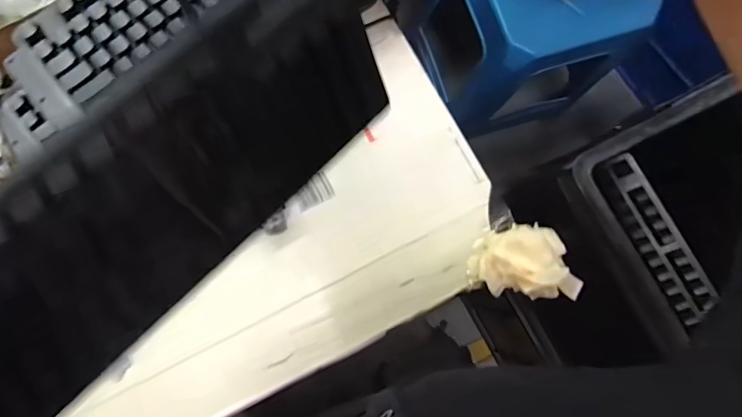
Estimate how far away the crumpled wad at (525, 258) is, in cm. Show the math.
Edge pixels: (467, 273), (583, 283)
Actual size ≈ 11.9 cm
Apparent size = √((583 − 467)² + (283 − 273)²) = 116 px
Focal length ≈ 440 px
Depth = focal length × actual size / apparent size = 440 × 11.9 / 116 = 45.1 cm
